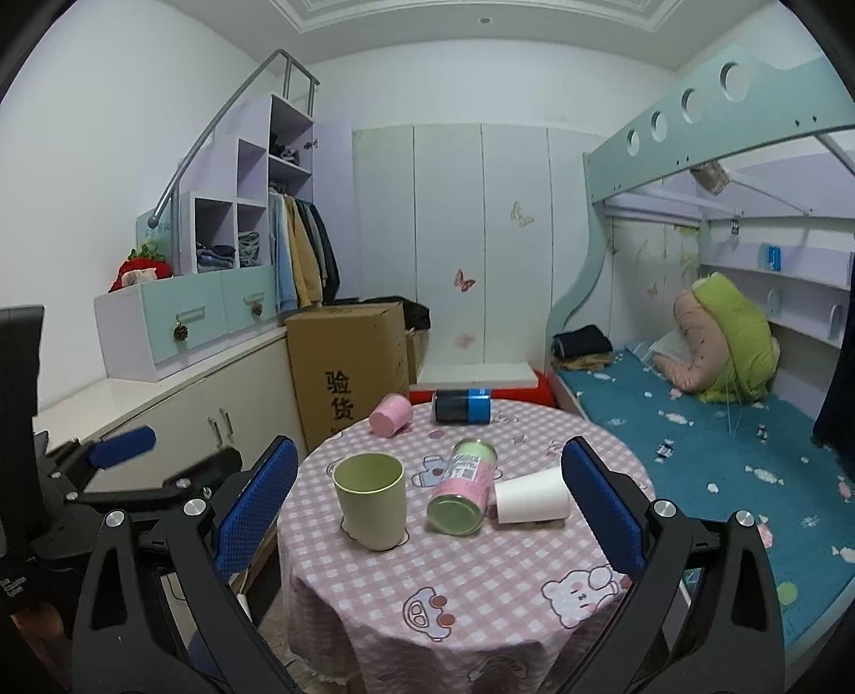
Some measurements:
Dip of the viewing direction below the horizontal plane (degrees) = 15
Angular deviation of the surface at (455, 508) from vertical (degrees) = 4
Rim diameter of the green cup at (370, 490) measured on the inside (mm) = 72
